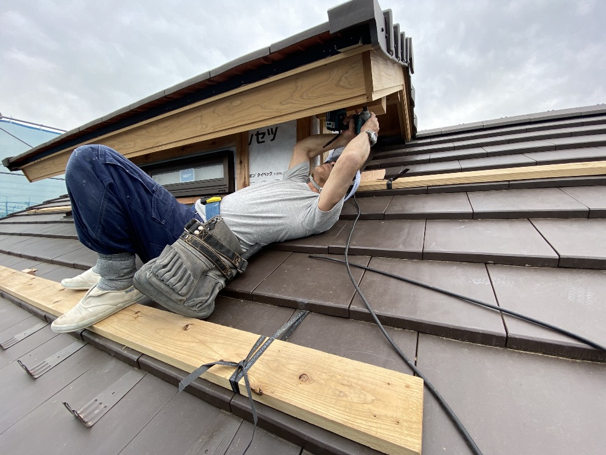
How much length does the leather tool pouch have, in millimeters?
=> 282 millimeters
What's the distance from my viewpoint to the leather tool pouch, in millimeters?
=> 745 millimeters
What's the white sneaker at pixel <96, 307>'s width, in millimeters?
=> 90 millimeters
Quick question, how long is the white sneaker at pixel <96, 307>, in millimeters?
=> 271 millimeters
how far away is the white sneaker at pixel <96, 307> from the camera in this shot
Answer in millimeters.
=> 787 millimeters
